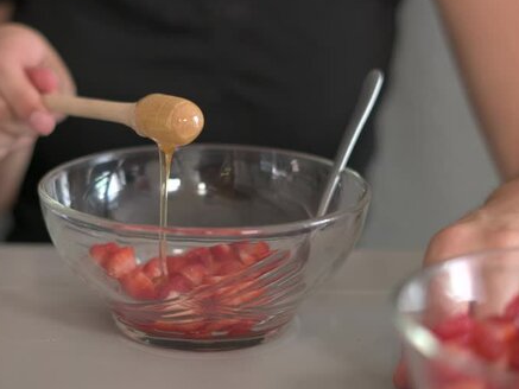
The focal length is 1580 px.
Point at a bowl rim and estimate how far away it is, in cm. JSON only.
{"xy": [203, 229], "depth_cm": 89.5}
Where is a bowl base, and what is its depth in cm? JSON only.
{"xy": [198, 343], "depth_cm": 92.8}
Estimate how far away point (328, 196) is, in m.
1.035
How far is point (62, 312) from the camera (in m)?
0.993
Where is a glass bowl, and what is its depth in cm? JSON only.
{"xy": [208, 237], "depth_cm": 90.1}
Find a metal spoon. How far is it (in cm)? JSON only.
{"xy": [352, 134], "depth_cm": 103.8}
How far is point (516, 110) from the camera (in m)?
1.228
